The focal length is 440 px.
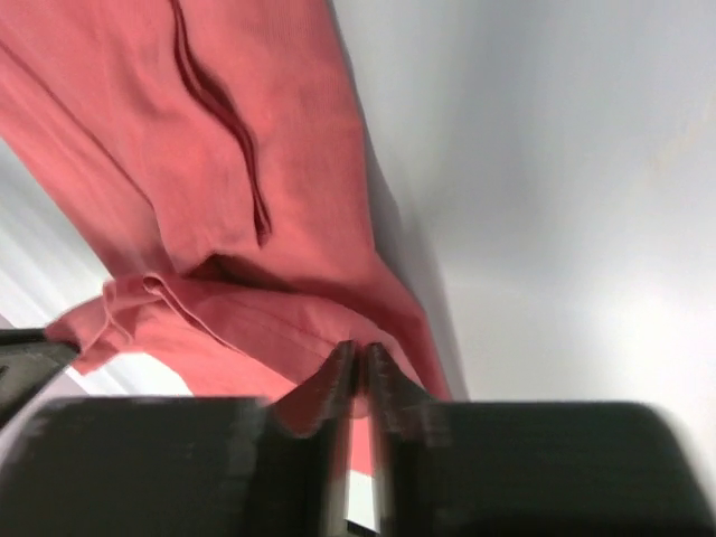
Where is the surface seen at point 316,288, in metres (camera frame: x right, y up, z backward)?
(-0.023, -0.005, -0.201)

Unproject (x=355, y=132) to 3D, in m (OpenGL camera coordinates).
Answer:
(-0.004, 0.055, -0.158)

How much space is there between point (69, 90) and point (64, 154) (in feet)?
0.17

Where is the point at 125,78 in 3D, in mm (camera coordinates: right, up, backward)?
(-103, 86, -176)

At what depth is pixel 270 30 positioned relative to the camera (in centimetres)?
14.0

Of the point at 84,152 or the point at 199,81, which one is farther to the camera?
the point at 84,152

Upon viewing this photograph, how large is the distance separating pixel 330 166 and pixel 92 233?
212 millimetres

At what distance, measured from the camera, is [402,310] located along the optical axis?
0.20 metres

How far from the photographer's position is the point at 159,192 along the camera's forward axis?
0.20 m

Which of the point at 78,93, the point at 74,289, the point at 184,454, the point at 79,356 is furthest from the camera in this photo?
the point at 74,289

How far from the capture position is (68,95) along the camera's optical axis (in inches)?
8.15

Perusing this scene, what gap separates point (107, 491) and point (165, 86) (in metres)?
0.18

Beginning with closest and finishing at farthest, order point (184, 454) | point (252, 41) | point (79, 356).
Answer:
point (184, 454)
point (252, 41)
point (79, 356)

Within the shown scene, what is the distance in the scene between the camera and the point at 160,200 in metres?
0.21

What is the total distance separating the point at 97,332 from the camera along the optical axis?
271 millimetres

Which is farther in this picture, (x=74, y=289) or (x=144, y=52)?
(x=74, y=289)

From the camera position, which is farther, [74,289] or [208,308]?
[74,289]

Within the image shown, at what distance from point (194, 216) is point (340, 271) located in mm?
79

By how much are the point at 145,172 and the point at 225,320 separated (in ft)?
0.27

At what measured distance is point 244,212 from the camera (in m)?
0.19

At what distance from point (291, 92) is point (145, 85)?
0.234 feet

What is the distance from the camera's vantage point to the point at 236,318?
0.20m

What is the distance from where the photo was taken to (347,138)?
0.16m
